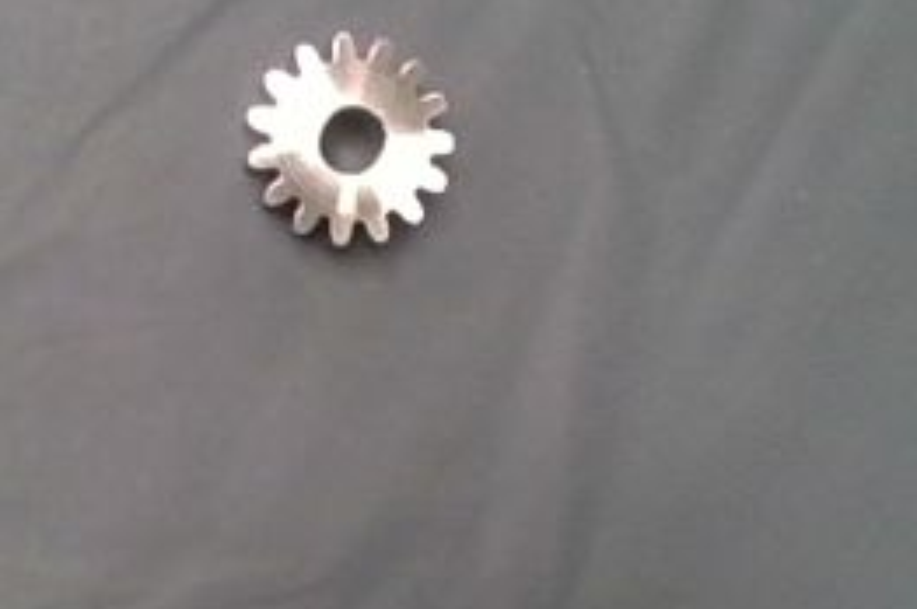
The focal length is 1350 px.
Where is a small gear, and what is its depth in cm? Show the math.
Position in the image: (355, 85)
Edges: (315, 52), (388, 234)
Size in pixels = √((388 − 315)² + (234 − 52)²) = 196 px
Physical size ≈ 4.7 cm
Depth = focal length × physical size ÷ size in pixels = 1350 × 4.7 ÷ 196 = 32.4 cm
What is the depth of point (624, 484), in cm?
37.2
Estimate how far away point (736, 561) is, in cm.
37.8
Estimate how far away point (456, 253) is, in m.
0.36
